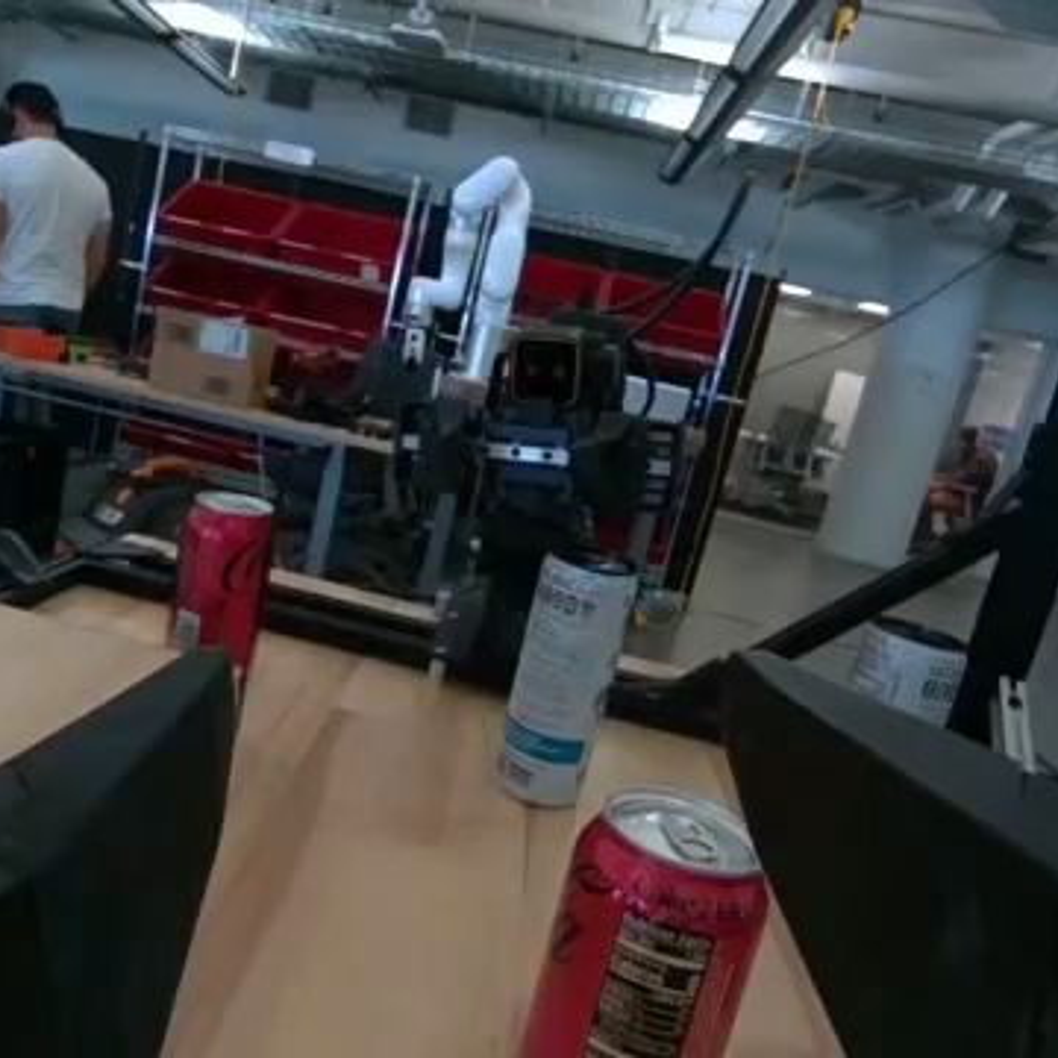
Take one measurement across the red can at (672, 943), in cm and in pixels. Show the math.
Physical span: about 6.6 cm
Edges: (559, 912), (752, 966)
Span in pixels = sqrt((752 - 559)^2 + (966 - 912)^2) = 200 px
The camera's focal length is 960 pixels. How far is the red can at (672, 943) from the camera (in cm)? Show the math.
Distance = focal length * physical span / span in pixels = 960 * 6.6 / 200 = 31.7 cm
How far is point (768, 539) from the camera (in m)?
5.017
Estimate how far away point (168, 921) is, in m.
0.080
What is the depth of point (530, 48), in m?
4.645
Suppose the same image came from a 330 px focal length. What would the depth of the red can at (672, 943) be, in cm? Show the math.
Distance = focal length * physical span / span in pixels = 330 * 6.6 / 200 = 10.9 cm
